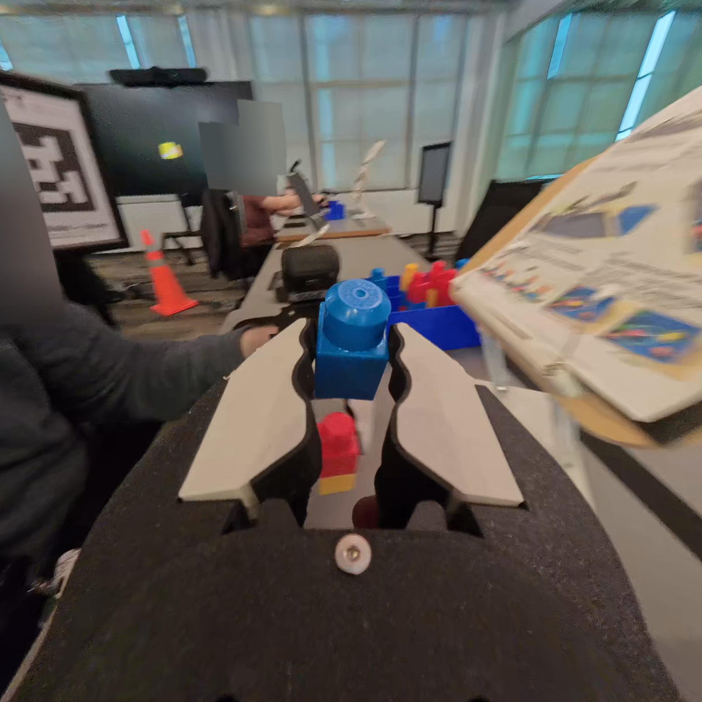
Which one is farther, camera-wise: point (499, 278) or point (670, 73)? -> Point (670, 73).
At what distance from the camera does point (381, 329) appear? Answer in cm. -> Approx. 12.0 centimetres.
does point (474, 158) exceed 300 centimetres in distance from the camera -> Yep.
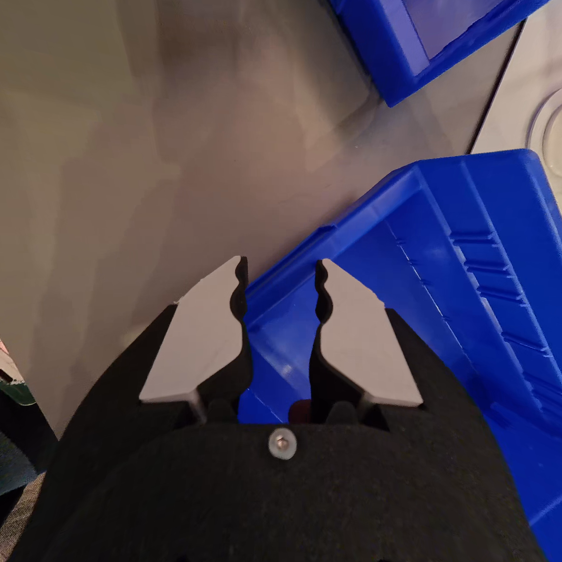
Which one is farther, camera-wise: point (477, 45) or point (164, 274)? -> Point (164, 274).
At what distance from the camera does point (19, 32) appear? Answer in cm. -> Approx. 14.0 centimetres.
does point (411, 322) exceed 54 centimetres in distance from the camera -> Nope.
